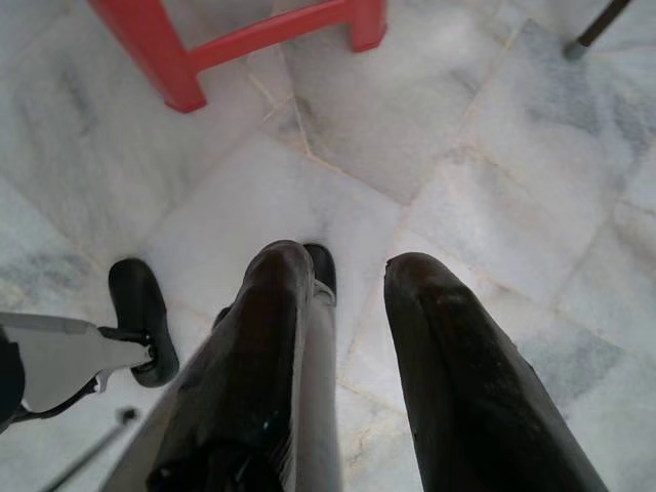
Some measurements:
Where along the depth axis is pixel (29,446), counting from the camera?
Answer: About 25.8 in.
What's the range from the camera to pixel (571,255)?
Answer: About 25.2 in.
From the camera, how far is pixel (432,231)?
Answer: About 25.0 in.
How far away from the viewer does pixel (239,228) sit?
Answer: About 24.8 in.
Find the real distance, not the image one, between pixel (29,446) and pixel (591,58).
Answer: About 41.9 in.
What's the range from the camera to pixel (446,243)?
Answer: About 25.0 in.
